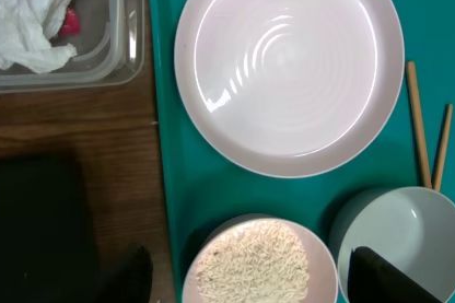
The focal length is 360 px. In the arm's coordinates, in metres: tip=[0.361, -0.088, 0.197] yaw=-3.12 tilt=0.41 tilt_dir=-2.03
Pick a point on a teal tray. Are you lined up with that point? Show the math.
Teal tray: at (168, 189)
Spot straight below the gripper: (201, 153)
Offset right in the image: about -0.026 m
Offset up in the image: about -0.027 m
Image right, in the arm's axes = (cos(yaw), sin(yaw)) = (cos(-3.12), sin(-3.12)) = (-1.000, -0.022)
Image up, in the arm's axes = (-sin(yaw), cos(yaw)) = (0.022, -1.000)
Move = offset right * image right + offset up * image up = -0.026 * (-1.000, -0.022) + (-0.027) * (0.022, -1.000) = (0.025, 0.028) m
Goal = tip + move = (0.361, -0.088) + (0.025, 0.028) = (0.386, -0.060) m
Length of the move = sqrt(0.025^2 + 0.028^2) = 0.038 m
Lined up (within 0.02 m)? 0.038 >= 0.02, so no
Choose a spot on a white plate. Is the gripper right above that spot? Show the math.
White plate: at (290, 53)
Spot straight below the gripper: (201, 153)
Offset right in the image: about 0.072 m
Offset up in the image: about 0.082 m
Image right, in the arm's axes = (cos(yaw), sin(yaw)) = (cos(-3.12), sin(-3.12)) = (-1.000, -0.022)
Image up, in the arm's axes = (-sin(yaw), cos(yaw)) = (0.022, -1.000)
Move = offset right * image right + offset up * image up = 0.072 * (-1.000, -0.022) + 0.082 * (0.022, -1.000) = (-0.070, -0.084) m
Goal = tip + move = (0.361, -0.088) + (-0.070, -0.084) = (0.291, -0.172) m
Length of the move = sqrt((-0.070)^2 + (-0.084)^2) = 0.109 m
Lined up (within 0.02 m)? 0.109 >= 0.02, so no
